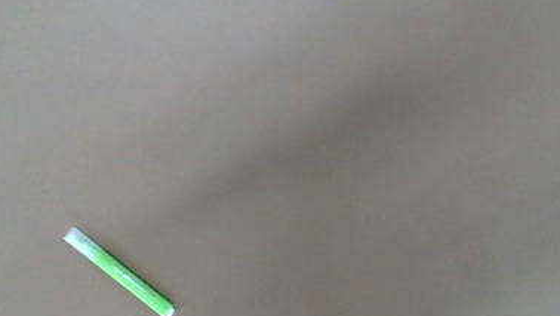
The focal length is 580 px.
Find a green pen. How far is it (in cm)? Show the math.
Location: (122, 272)
Opposite edges: (68, 231), (172, 314)
Apparent size = √((172 - 68)² + (314 - 231)²) = 133 px
True size ≈ 13.4 cm
Depth = focal length × true size / apparent size = 580 × 13.4 / 133 = 58.4 cm
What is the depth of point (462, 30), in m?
0.49
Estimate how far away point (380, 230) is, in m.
0.56
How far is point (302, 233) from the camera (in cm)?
56.3
